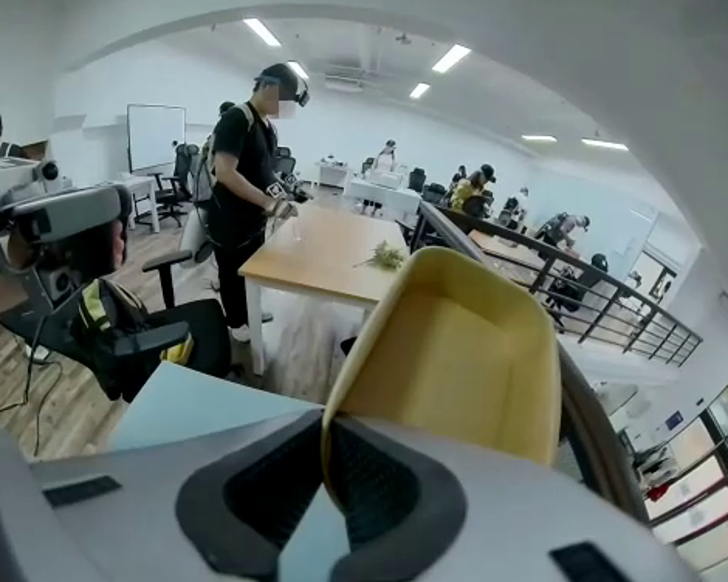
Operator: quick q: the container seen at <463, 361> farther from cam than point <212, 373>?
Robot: No
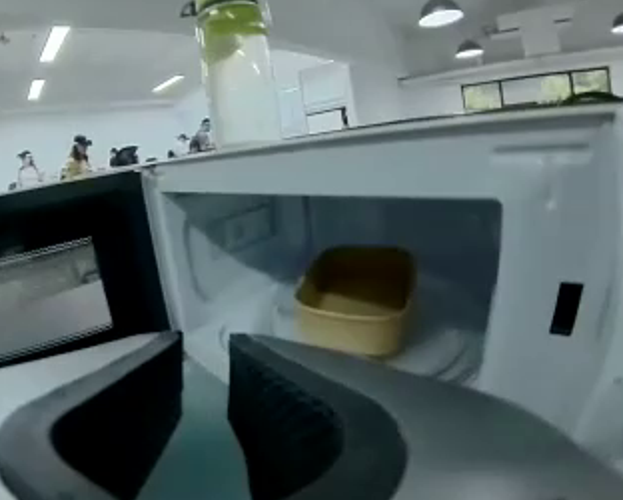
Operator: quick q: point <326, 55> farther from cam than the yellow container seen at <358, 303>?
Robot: Yes
